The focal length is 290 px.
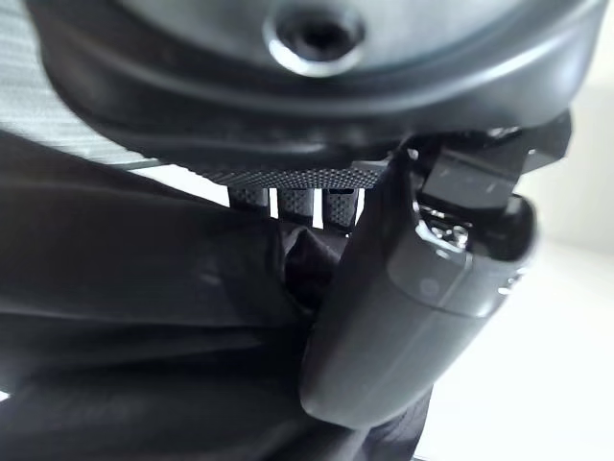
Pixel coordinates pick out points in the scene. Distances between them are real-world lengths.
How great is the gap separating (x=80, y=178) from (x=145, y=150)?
6.4 centimetres

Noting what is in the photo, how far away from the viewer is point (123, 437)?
86mm

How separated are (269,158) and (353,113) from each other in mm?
22

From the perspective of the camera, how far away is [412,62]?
43mm

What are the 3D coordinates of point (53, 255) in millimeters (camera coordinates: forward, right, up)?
(91, -84, -4)

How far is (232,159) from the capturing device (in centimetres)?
6.3

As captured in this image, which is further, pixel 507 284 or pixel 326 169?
pixel 326 169

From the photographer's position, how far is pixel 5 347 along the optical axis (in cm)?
8.8

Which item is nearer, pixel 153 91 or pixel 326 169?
pixel 153 91

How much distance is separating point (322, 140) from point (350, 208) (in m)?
0.07

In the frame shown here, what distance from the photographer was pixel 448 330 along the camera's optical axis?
57 millimetres

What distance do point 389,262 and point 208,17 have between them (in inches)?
1.78

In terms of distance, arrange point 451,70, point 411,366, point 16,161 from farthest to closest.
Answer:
point 16,161
point 411,366
point 451,70

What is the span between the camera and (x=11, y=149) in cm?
9.8

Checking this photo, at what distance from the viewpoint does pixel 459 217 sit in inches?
2.38

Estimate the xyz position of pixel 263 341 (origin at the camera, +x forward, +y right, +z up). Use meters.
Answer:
(0.090, -0.018, -0.031)

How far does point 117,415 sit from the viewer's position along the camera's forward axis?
8.8cm

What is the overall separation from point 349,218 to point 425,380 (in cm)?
6.9

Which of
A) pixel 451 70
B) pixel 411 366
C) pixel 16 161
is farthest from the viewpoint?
pixel 16 161

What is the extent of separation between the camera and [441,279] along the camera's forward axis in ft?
0.17

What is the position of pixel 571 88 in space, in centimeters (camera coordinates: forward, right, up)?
(4.8, 4.2, 2.5)
